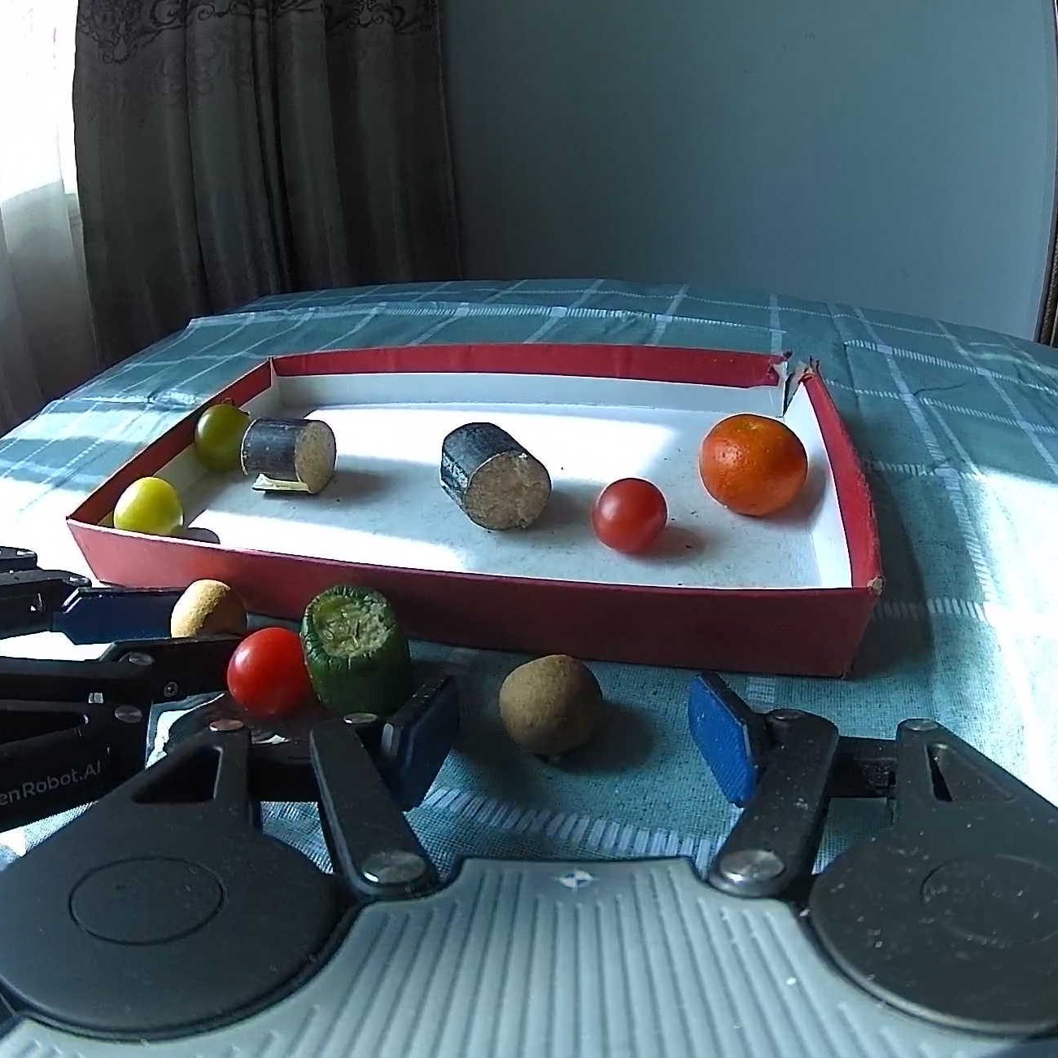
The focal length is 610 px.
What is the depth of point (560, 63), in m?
0.941
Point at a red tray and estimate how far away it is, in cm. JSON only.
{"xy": [732, 592], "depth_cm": 15.2}
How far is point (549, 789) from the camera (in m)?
0.141
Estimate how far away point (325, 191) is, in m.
0.913
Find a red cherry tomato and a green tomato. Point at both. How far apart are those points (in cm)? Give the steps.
Red cherry tomato: at (627, 516), depth ≈ 21.2 cm
Green tomato: at (148, 504), depth ≈ 21.6 cm
Gap in the image plane ≈ 20.2 cm
Depth gap = 21.6 − 21.2 = 0.4 cm
Total distance = √(gap in the image plane² + depth gap²) = √(20.2² + 0.4²) = 20.2 cm
